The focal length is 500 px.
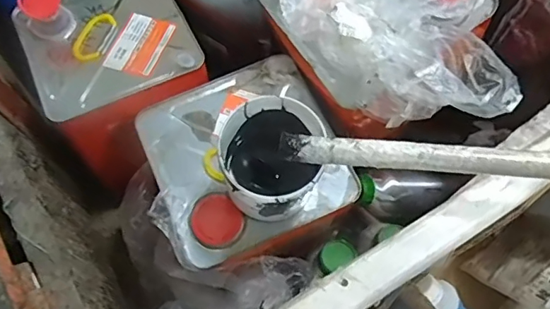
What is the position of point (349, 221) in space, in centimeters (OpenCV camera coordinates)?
(14.2, 12.7, 94.8)

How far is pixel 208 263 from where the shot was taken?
2.016 ft

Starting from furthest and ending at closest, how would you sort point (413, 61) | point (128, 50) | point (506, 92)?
point (128, 50) > point (413, 61) > point (506, 92)

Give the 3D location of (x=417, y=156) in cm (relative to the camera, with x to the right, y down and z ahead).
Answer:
(13.8, 0.2, 48.4)

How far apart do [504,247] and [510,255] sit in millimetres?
25

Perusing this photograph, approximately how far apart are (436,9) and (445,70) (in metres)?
0.075

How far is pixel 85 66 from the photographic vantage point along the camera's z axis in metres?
0.744

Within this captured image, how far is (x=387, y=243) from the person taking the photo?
1.731ft

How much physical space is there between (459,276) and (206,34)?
0.690 m

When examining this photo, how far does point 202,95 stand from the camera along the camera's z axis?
2.265 feet

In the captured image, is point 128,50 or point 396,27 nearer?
point 396,27

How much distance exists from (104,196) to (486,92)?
725 millimetres

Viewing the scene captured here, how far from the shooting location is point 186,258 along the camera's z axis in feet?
2.005

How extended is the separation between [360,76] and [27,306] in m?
0.435

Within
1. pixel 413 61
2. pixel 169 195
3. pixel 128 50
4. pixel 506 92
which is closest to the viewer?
pixel 506 92

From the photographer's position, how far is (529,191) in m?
0.542

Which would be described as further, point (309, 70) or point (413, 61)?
point (309, 70)

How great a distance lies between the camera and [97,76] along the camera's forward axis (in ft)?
2.402

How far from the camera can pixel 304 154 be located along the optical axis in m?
0.495

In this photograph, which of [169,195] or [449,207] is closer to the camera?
[449,207]

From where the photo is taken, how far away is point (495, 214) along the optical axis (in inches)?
20.96

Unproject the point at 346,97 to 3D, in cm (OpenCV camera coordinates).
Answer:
(9.3, -7.5, 64.7)

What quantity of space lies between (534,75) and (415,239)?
1.133 feet
